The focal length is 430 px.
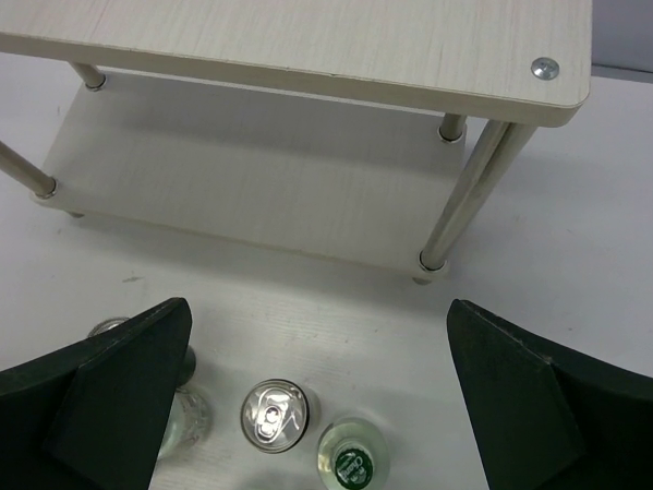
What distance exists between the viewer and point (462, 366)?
0.436 ft

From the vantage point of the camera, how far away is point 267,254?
1.758 feet

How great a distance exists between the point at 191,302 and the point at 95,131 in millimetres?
248

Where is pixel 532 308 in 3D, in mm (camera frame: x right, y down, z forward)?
(238, 73, 500)

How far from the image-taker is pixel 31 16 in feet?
0.703

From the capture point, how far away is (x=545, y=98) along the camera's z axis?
0.186 metres

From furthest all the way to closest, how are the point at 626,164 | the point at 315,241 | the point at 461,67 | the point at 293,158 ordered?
1. the point at 626,164
2. the point at 293,158
3. the point at 315,241
4. the point at 461,67

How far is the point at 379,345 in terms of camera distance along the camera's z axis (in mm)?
493

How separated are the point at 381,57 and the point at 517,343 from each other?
0.481ft

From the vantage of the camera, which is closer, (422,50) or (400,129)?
(422,50)

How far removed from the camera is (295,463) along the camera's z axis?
454 millimetres

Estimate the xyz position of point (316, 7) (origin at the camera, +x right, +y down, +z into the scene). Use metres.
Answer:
(-0.005, -0.115, 0.207)

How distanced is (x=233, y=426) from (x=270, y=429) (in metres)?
0.158

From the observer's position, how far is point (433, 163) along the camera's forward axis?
495 millimetres

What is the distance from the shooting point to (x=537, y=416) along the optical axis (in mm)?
87

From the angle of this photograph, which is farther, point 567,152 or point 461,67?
point 567,152

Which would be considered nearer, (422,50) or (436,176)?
(422,50)

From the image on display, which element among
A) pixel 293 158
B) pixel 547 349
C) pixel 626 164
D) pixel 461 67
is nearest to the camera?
pixel 547 349

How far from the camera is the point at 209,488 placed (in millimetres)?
448

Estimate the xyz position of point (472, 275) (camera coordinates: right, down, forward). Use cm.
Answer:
(17.4, 3.6, 51.6)

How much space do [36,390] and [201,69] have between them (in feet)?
0.576

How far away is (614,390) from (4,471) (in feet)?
0.318

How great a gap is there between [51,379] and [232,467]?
1.432 feet
